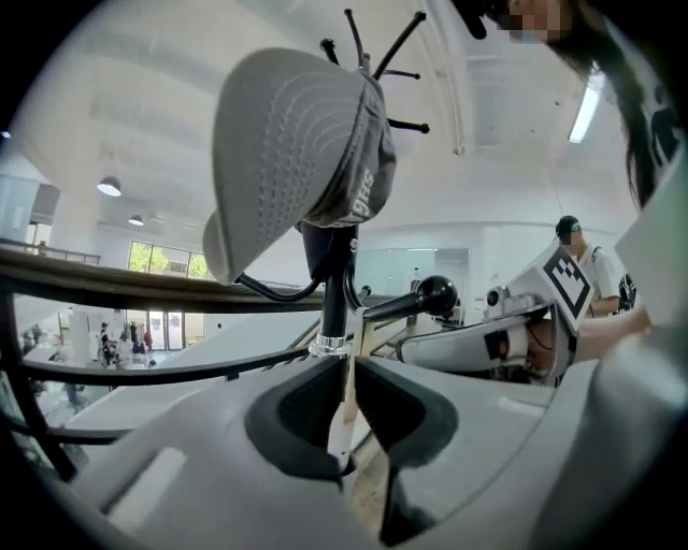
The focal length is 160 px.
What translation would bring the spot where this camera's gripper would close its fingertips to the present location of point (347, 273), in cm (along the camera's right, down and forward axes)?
(-0.5, -5.6, 6.2)

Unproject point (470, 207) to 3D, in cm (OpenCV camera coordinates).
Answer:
(193.1, -104.9, 202.7)

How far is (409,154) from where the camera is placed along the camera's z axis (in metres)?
2.597

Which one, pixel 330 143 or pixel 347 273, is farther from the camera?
pixel 347 273

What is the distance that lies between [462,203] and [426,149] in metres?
1.264

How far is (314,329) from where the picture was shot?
8.838 feet

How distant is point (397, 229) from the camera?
9.505 feet

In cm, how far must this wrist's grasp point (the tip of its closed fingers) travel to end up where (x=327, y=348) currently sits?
7.7

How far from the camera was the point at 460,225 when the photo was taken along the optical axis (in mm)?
2220

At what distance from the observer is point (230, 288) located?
35.7 cm

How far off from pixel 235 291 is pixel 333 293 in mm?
329

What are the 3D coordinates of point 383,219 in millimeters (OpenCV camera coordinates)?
(705, -1034, 2848)

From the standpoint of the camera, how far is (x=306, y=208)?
86 millimetres

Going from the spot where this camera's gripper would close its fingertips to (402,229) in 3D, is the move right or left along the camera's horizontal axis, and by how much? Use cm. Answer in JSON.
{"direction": "right", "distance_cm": 105.7}

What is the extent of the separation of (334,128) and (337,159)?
0.68 inches

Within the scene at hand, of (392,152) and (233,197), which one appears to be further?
(392,152)

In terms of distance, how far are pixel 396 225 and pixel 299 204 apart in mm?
2850

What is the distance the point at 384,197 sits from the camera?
0.131m

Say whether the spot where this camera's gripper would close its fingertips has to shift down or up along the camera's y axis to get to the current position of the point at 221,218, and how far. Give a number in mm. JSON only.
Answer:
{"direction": "up", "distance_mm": 73}

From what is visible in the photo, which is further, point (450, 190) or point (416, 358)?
point (450, 190)

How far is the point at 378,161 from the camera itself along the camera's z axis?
11.3 cm

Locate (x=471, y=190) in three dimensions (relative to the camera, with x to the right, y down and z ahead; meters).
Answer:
(2.002, -1.351, 2.010)

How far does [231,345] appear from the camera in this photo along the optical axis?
5.268 feet

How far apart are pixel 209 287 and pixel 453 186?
317.3 centimetres

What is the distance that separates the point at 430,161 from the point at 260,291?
345.5cm

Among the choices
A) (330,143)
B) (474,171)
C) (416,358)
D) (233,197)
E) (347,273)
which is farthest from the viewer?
(474,171)

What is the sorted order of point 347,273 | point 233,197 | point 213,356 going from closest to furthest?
point 233,197, point 347,273, point 213,356
